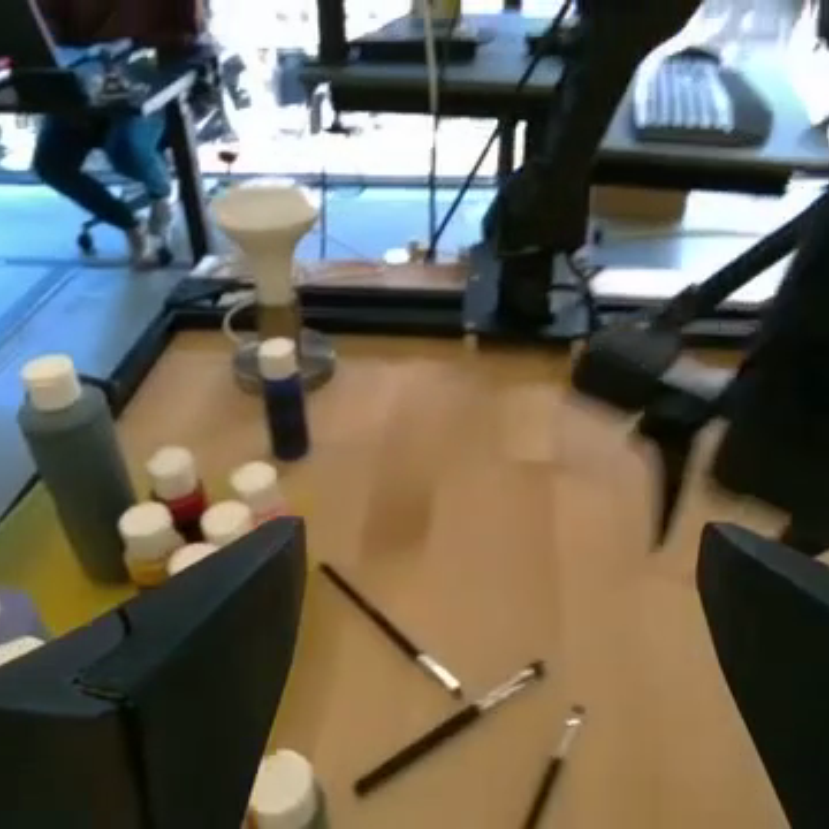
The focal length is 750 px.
How far should the jaws open to grab the tall grey squeeze bottle located at (67, 427)? Use cm. Answer in JSON. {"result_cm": 4.7}
Where along the depth axis is the tall grey squeeze bottle located at (67, 427), counting from the camera? Use cm. Answer in JSON. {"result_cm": 42.6}
